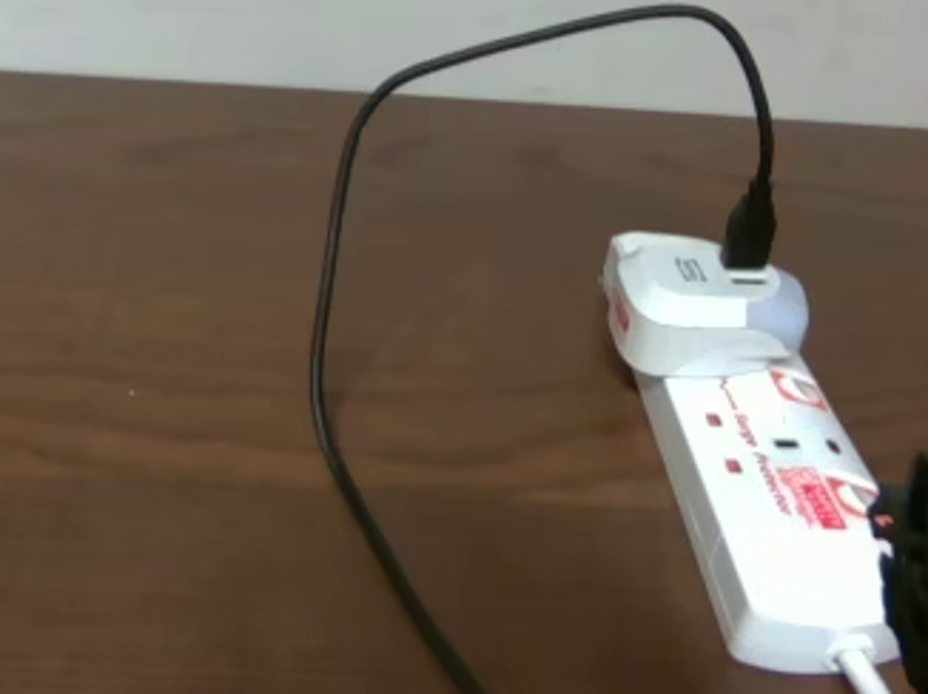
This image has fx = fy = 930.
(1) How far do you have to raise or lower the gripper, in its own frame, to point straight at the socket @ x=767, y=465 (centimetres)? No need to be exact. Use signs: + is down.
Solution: 13
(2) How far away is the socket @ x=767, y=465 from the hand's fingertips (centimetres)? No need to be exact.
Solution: 24
